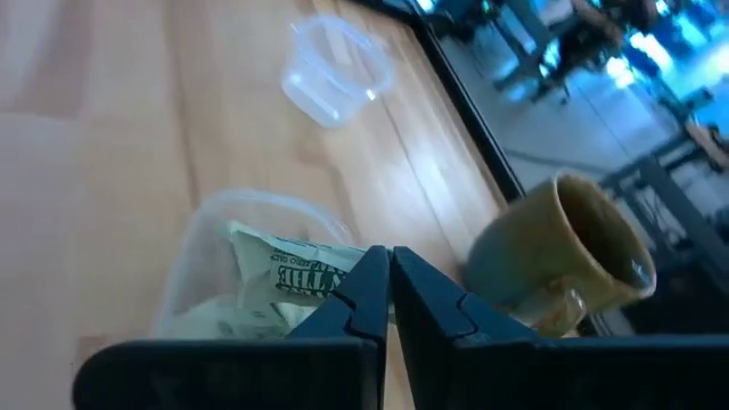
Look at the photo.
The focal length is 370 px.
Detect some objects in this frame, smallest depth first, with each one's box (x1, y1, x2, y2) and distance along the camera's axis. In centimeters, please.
1. clear plastic container: [151, 189, 353, 337], 21.1 cm
2. brown ceramic mug: [464, 174, 656, 337], 23.5 cm
3. clear plastic container: [282, 16, 393, 128], 30.5 cm

